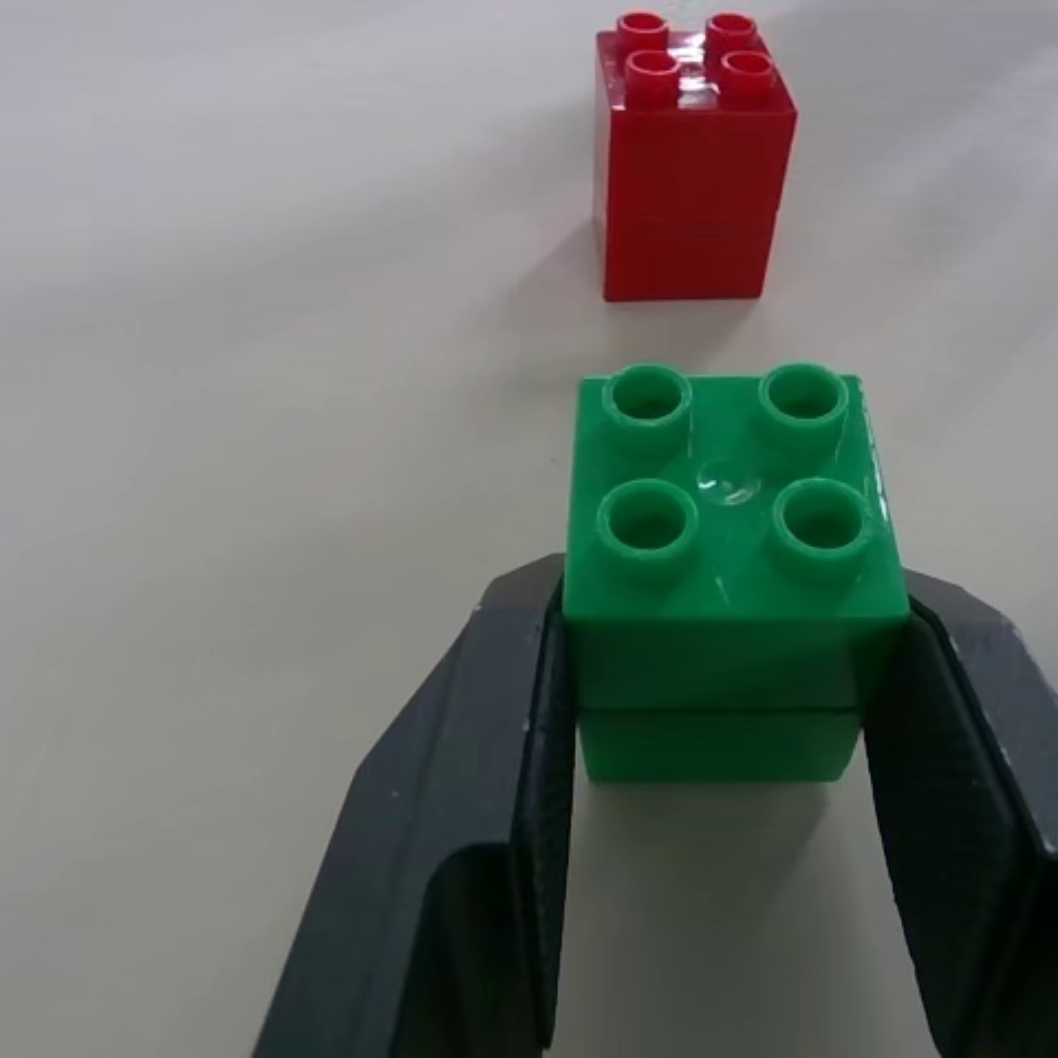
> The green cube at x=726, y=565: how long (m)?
0.044
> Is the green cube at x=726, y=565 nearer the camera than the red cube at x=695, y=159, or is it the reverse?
green cube
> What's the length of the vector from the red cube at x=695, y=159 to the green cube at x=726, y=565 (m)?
0.092
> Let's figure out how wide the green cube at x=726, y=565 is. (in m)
0.029
